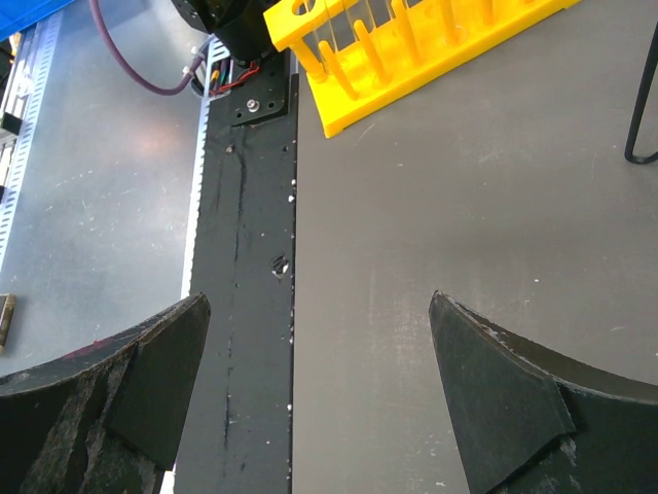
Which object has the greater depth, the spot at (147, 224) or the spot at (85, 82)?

spot at (85, 82)

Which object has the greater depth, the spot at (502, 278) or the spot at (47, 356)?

spot at (47, 356)

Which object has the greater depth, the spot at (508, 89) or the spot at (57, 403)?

spot at (508, 89)

